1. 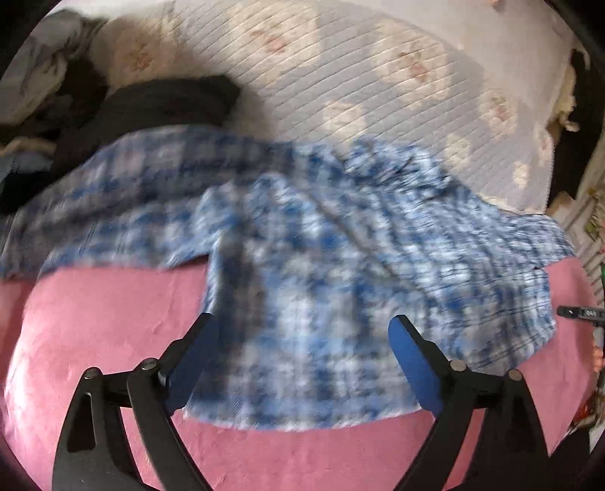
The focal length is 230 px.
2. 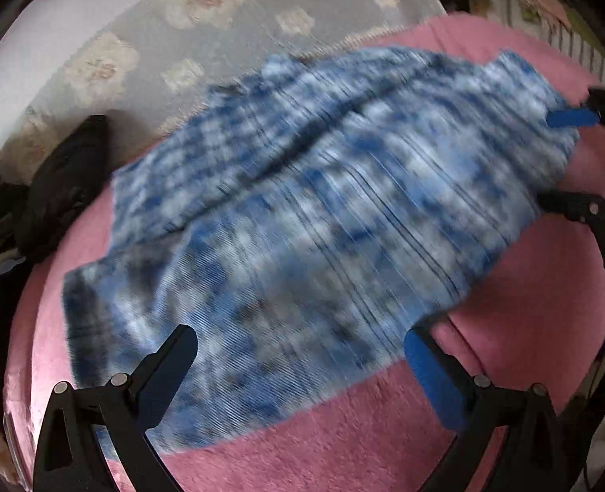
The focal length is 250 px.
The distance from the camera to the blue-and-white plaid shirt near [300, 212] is 18.5cm.
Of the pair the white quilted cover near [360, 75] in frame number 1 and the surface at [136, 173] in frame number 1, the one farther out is the white quilted cover near [360, 75] in frame number 1.
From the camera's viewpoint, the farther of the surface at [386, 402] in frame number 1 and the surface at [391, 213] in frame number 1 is the surface at [391, 213] in frame number 1.
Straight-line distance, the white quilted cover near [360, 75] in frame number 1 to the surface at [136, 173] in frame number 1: 42.3cm.
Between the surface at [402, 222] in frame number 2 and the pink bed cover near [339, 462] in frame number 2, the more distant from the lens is the surface at [402, 222] in frame number 2.
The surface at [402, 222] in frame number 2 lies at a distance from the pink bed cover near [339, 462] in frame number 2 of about 14.9cm.
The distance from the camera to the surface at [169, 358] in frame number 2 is 7.8cm.
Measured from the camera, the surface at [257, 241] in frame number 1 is 24.1cm away.
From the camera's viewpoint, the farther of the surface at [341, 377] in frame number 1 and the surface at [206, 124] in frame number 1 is the surface at [206, 124] in frame number 1.
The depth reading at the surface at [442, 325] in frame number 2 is 11.5cm.
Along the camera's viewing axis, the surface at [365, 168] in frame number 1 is 36.5cm out.
